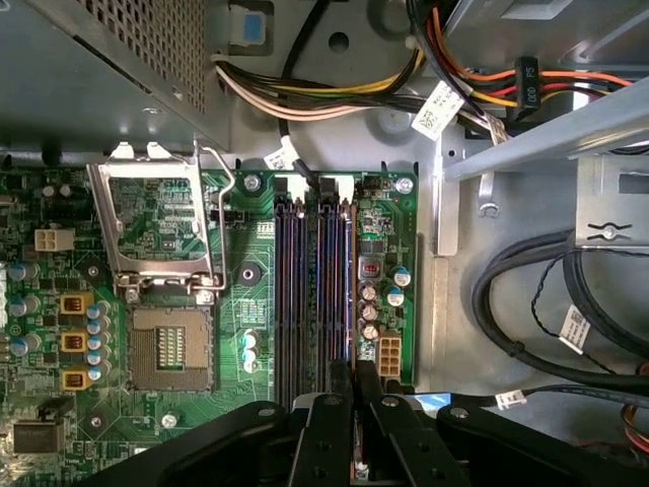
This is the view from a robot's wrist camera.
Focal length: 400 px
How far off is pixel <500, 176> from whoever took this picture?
about 202 mm

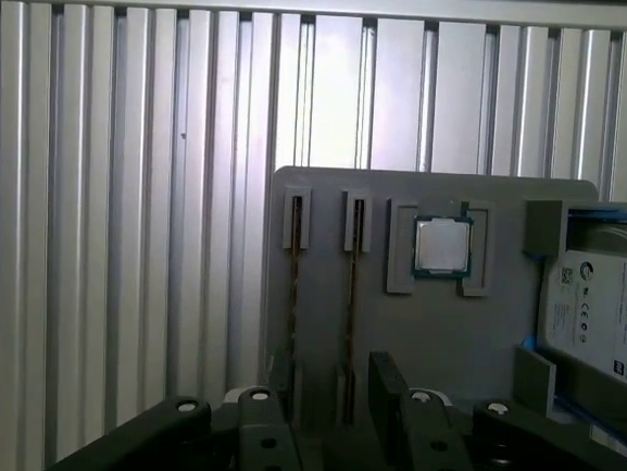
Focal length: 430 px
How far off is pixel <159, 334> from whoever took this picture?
about 278 mm

